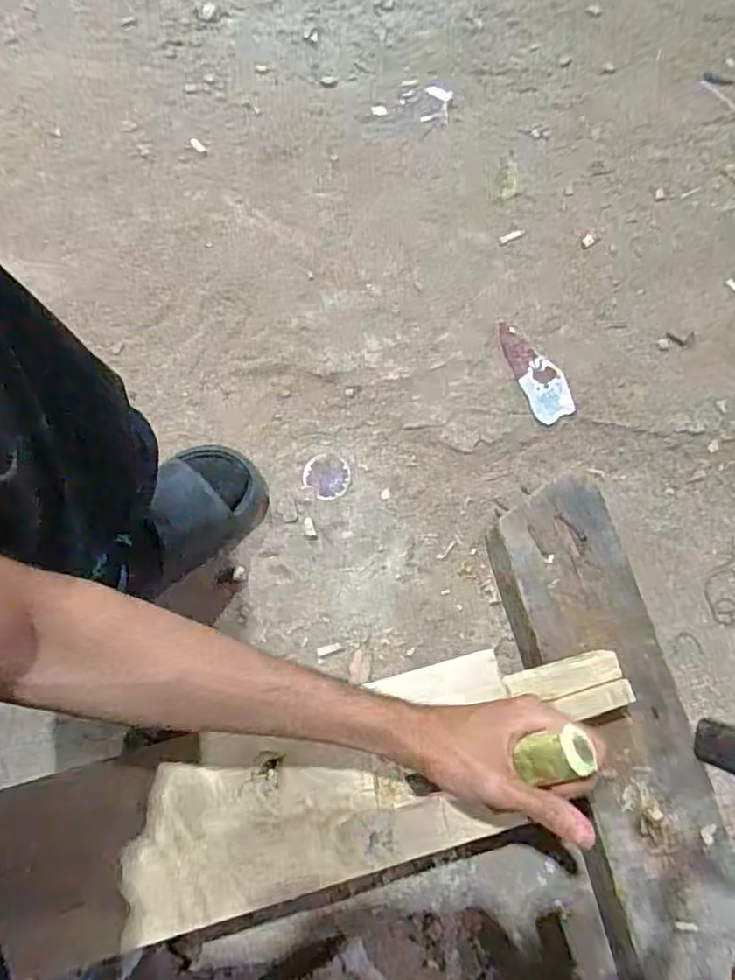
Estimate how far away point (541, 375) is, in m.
0.760
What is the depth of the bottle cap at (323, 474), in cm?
72.4
